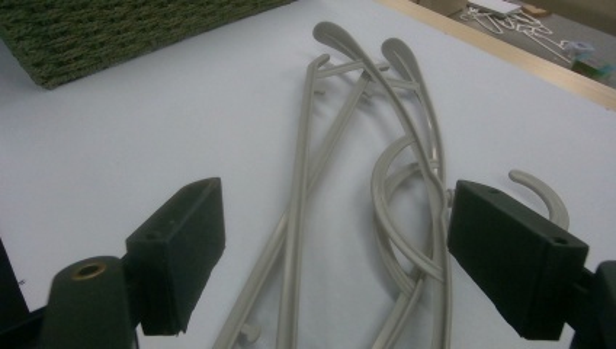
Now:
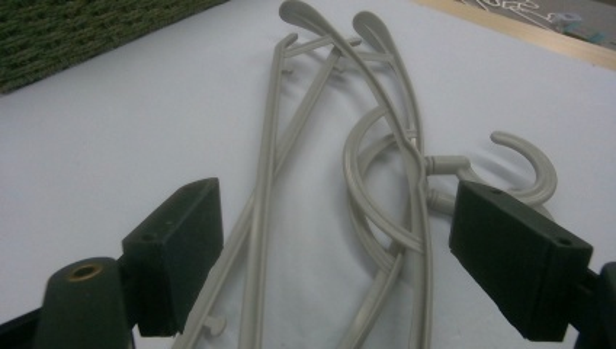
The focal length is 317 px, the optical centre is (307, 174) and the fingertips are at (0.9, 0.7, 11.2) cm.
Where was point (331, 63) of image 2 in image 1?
[361, 87]
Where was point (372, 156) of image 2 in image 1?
[398, 182]
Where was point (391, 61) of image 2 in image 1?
[417, 90]
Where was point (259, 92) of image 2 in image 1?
[292, 109]
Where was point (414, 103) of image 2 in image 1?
[438, 134]
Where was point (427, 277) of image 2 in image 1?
[446, 304]
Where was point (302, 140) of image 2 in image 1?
[332, 160]
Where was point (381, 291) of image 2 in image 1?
[402, 313]
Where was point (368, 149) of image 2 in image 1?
[394, 174]
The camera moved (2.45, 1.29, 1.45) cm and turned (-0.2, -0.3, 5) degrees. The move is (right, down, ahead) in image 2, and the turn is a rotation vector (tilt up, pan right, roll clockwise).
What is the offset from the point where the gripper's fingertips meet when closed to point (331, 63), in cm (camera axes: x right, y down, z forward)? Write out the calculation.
Same point in image 1: (361, 87)
Lens distortion: small
Corrected for the turn = (361, 87) rotated by (0.2, 0.3, -5) degrees = (355, 81)
Shift in x = 355 − 331 = 24 px
Pixels from centre = 355 − 307 = 48 px
Depth = (focal length × move right − pixels from centre × move ahead) ÷ shift = (317 × 2.45 − 48 × 1.45) ÷ 24 = (776.65 − 69.6) ÷ 24 = 707.05 ÷ 24 = 29.5 cm
Right of the camera = (x − centre x) × depth ÷ focal length = (331 − 307) × 29.5 ÷ 317 = 2.2 cm
Down from the camera = (y − centre y) × depth ÷ focal length = (63 − 174) × 29.5 ÷ 317 = -10.3 cm
Offset = (right, down, depth) − fingertips = (2.2, -10.3, 29.5) − (0.9, 0.7, 11.2) = (1.3, -11.0, 18.3) cm
Is that point where the fingertips would close? no
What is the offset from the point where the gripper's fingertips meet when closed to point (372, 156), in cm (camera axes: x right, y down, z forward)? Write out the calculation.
Same point in image 1: (398, 182)
Lens distortion: small
Corrected for the turn = (398, 182) rotated by (0.2, 0.3, -5) degrees = (400, 173)
Shift in x = 400 − 372 = 28 px
Pixels from centre = 400 − 307 = 93 px
Depth = (focal length × move right − pixels from centre × move ahead) ÷ shift = (317 × 2.45 − 93 × 1.45) ÷ 28 = (776.65 − 134.85) ÷ 28 = 641.8 ÷ 28 = 22.9 cm
Right of the camera = (x − centre x) × depth ÷ focal length = (372 − 307) × 22.9 ÷ 317 = 4.7 cm
Down from the camera = (y − centre y) × depth ÷ focal length = (156 − 174) × 22.9 ÷ 317 = -1.3 cm
Offset = (right, down, depth) − fingertips = (4.7, -1.3, 22.9) − (0.9, 0.7, 11.2) = (3.8, -2.0, 11.7) cm
Is that point where the fingertips would close? no
